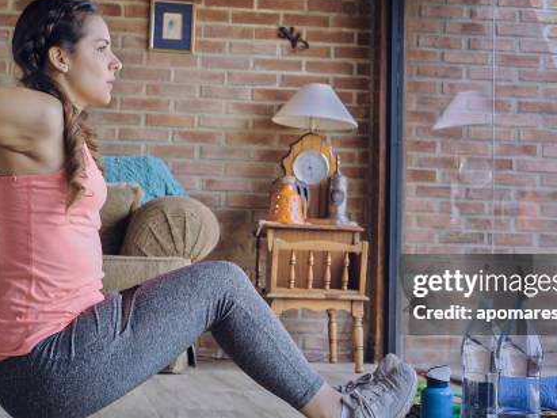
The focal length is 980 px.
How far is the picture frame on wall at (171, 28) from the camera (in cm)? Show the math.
Edges: (171, 0), (171, 51)
Actual size ≈ 24.7 cm
Size in pixels = 51 − 0 = 51 px
Distance = focal length × actual size / size in pixels = 980 × 24.7 / 51 = 474.6 cm
